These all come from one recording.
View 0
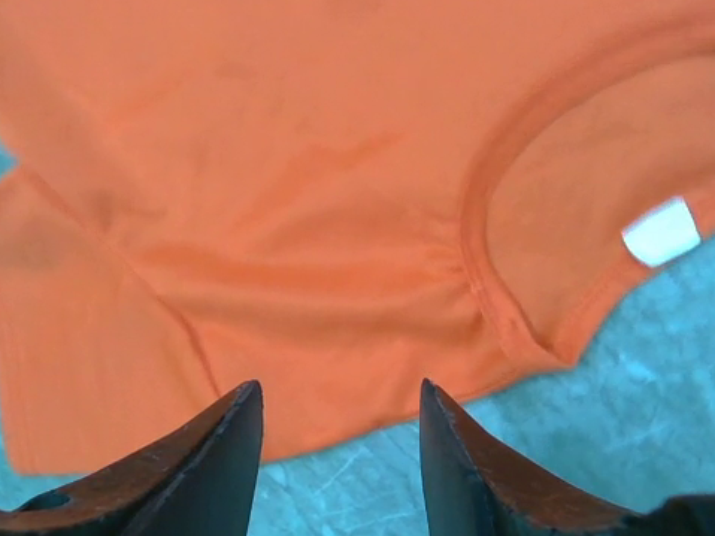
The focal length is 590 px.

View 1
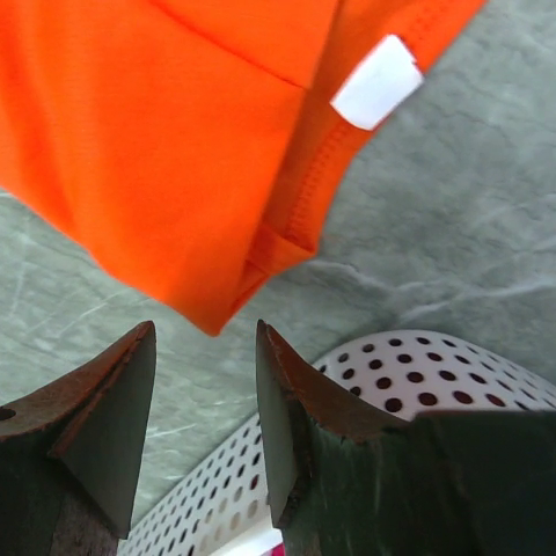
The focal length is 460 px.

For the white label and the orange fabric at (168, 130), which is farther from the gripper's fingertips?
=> The white label
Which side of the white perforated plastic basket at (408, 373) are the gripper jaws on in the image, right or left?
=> Left
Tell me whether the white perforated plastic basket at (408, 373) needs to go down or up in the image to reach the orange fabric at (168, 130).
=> Up
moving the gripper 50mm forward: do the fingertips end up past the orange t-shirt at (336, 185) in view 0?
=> No
